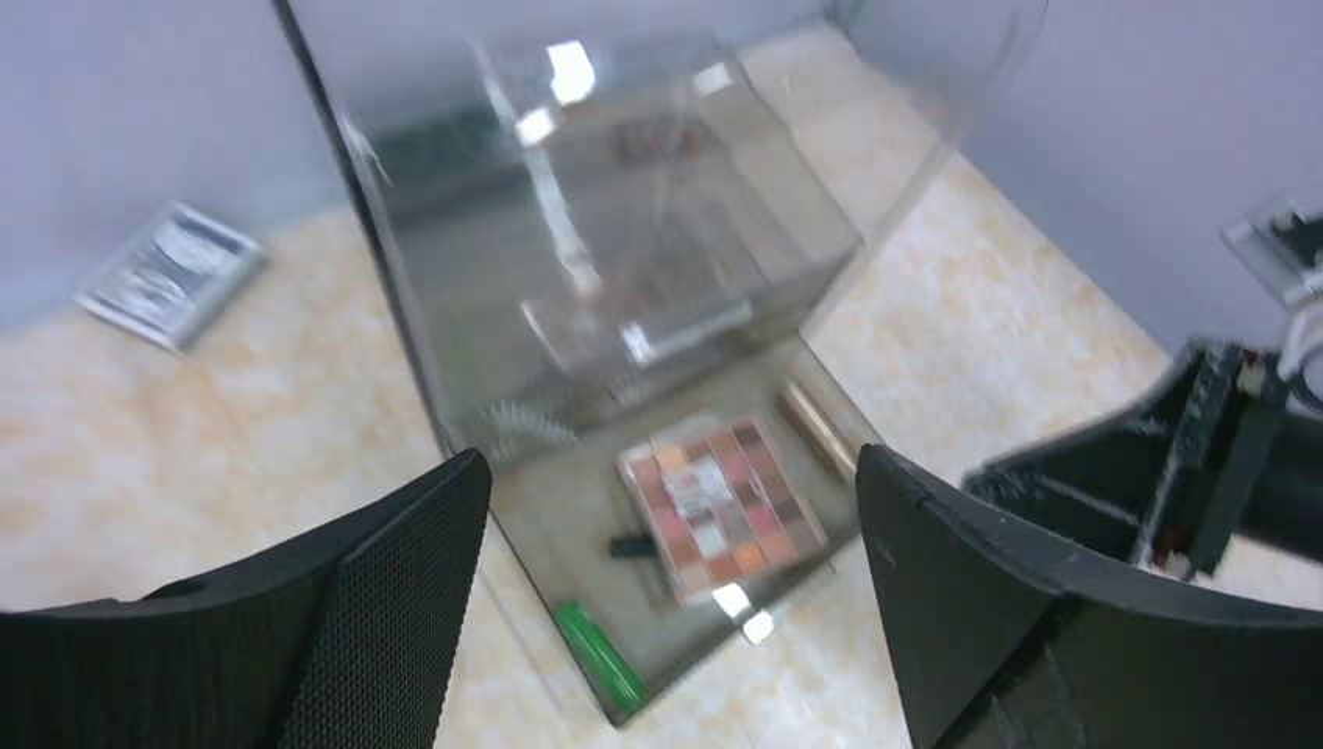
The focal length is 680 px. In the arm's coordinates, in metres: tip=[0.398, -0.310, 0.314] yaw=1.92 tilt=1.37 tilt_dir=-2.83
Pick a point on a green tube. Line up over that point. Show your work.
Green tube: pixel (618, 679)
Where the gripper would land: (588, 635)
Gap right in the picture ≈ 0.019 m
Gap up in the picture ≈ -0.022 m
Picture right, in the arm's axes = (cos(yaw), sin(yaw)) = (cos(1.92), sin(1.92)) = (-0.342, 0.940)
Picture up, in the arm's axes = (-sin(yaw), cos(yaw)) = (-0.940, -0.342)
Move = gap right × picture right + gap up × picture up = 0.019 × (-0.342, 0.940) + (-0.022) × (-0.940, -0.342) = (0.014, 0.025) m
Target = tip + move = (0.398, -0.310) + (0.014, 0.025) = (0.412, -0.285) m
Distance to move = √(0.014² + 0.025²) = 0.029 m
Lined up before moving (within 0.02 m)? 0.029 ≥ 0.02, so no
